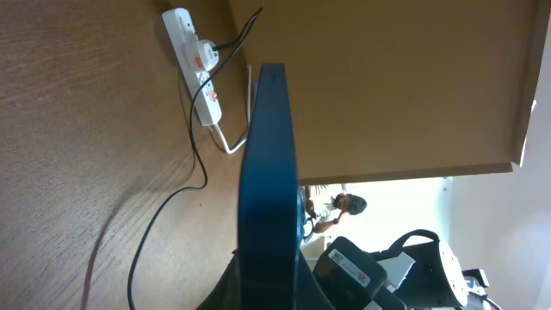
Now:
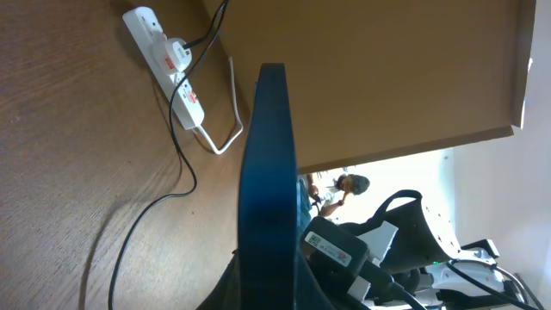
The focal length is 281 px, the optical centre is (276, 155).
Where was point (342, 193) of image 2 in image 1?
[338, 211]
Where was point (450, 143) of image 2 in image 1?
[450, 172]
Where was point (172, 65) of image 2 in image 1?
[201, 64]
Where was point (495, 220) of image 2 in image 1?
[487, 258]
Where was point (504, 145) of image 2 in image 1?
[501, 180]
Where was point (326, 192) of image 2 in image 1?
[323, 209]
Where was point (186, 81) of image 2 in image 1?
[210, 81]
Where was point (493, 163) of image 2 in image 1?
[491, 200]
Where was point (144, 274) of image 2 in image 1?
[152, 253]
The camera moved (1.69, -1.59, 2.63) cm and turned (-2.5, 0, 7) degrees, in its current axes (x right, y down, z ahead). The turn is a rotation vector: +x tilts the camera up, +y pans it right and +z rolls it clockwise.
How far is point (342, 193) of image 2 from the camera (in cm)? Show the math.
Match in image 1: (338, 211)
Lens distortion: small
Corrected for the turn = (338, 211) rotated by (2.5, 0, -7) degrees = (343, 190)
Parallax in y = 190 - 193 = -3 px, too small to triangulate
Estimated depth: about 262.1 cm
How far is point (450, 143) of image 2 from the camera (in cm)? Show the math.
Match in image 1: (450, 172)
Lens distortion: small
Corrected for the turn = (450, 172) rotated by (2.5, 0, -7) degrees = (450, 138)
Parallax in y = 138 - 143 = -5 px, too small to triangulate
Estimated depth: about 89.5 cm
